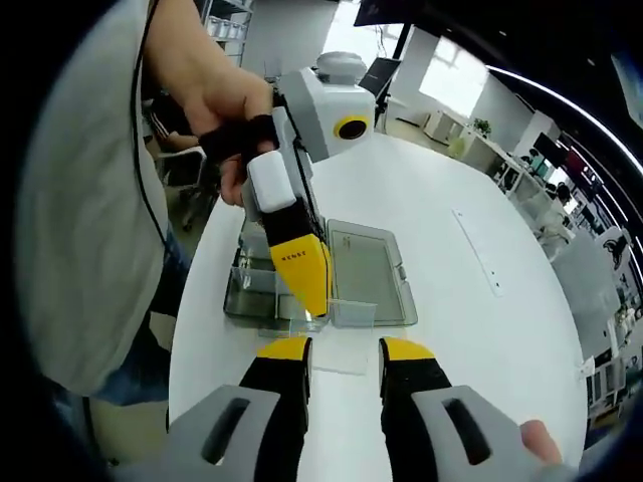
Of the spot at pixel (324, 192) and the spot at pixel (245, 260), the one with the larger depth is the spot at pixel (324, 192).
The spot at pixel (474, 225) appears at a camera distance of 523mm.
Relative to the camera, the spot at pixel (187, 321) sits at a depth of 203mm.
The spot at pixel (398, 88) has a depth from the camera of 3532mm.
